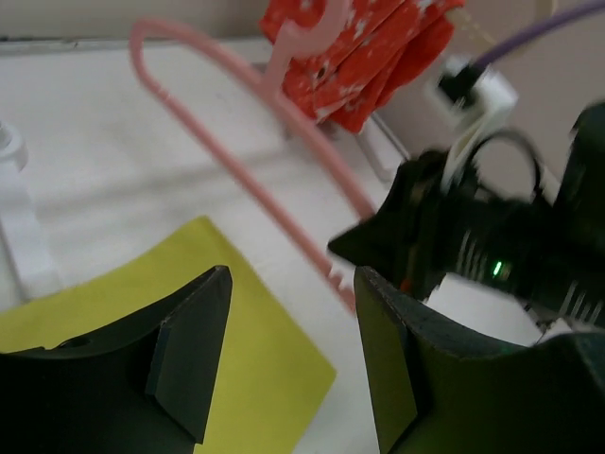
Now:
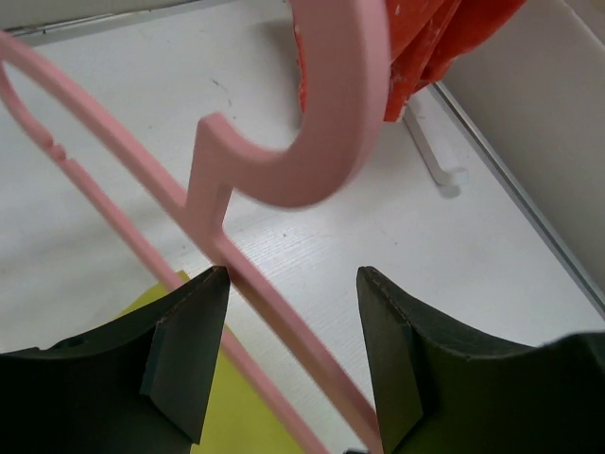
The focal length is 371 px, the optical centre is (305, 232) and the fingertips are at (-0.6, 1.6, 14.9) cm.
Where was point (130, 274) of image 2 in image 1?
[166, 218]
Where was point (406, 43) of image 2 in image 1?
[372, 76]
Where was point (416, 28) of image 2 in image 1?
[379, 67]
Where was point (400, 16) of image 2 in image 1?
[370, 58]
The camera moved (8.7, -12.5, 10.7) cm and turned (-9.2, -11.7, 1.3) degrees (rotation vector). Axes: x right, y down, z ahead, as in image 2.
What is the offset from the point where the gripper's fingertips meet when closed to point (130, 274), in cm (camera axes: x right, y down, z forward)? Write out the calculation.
Match in image 1: (166, 218)
Lens distortion: small
Without the rotation = (166, 218) rotated by (9.2, 11.7, -1.3) degrees = (245, 162)
Shift in x = 245 - 130 = 115 px
Pixels from centre = 245 - 305 = -60 px
Depth = (focal length × move right - pixels from centre × move ahead) / shift = (371 × 8.7 - (-60) × 10.7) / 115 = (3227.7 - (-642)) / 115 = 3869.7 / 115 = 33.6 cm
Right of the camera = (x - centre x) × depth / focal length = (130 - 305) × 33.6 / 371 = -15.8 cm
Down from the camera = (y - centre y) × depth / focal length = (274 - 232) × 33.6 / 371 = 3.8 cm
Offset = (right, down, depth) - fingertips = (-15.8, 3.8, 33.6) - (-0.6, 1.6, 14.9) = (-15.2, 2.2, 18.7) cm
Between the fingers? no
